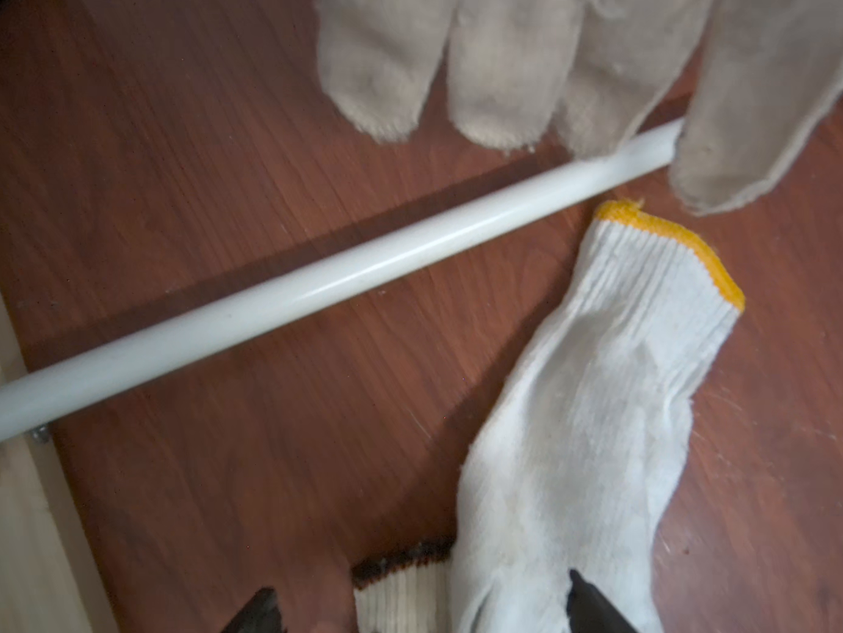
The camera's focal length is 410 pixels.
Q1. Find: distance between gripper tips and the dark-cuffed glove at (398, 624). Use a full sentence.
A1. From the end effector fingertips to the dark-cuffed glove at (398, 624) it is 1.6 inches.

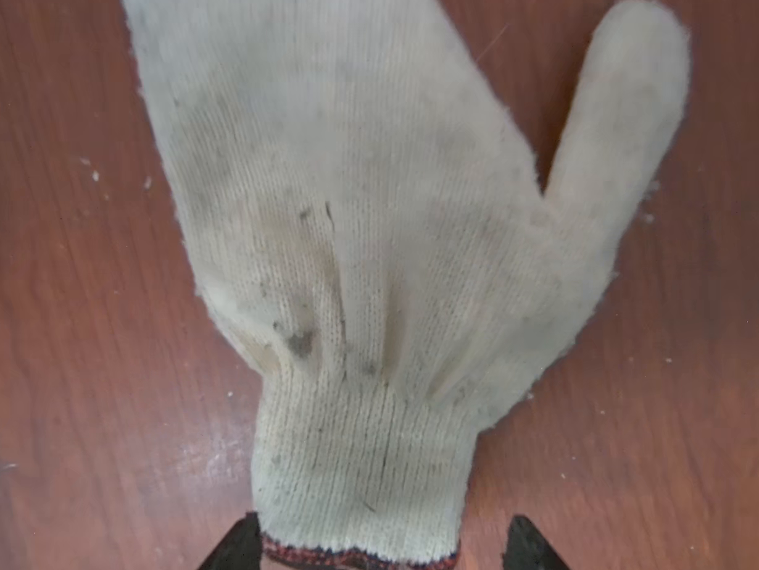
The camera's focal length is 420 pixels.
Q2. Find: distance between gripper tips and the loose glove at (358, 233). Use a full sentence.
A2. From the end effector fingertips to the loose glove at (358, 233) it is 2.7 inches.

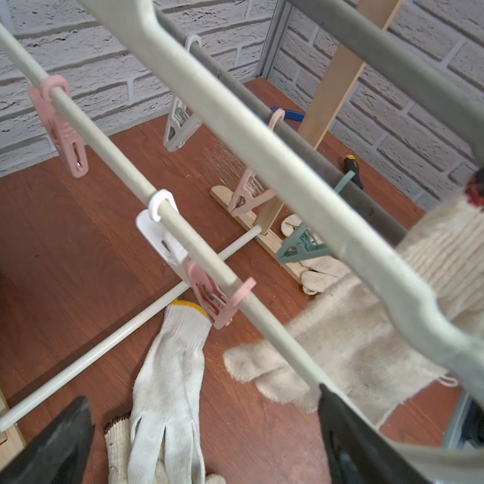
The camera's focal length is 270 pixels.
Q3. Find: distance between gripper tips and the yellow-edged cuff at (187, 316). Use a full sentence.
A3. From the end effector fingertips to the yellow-edged cuff at (187, 316) it is 11.1 inches.

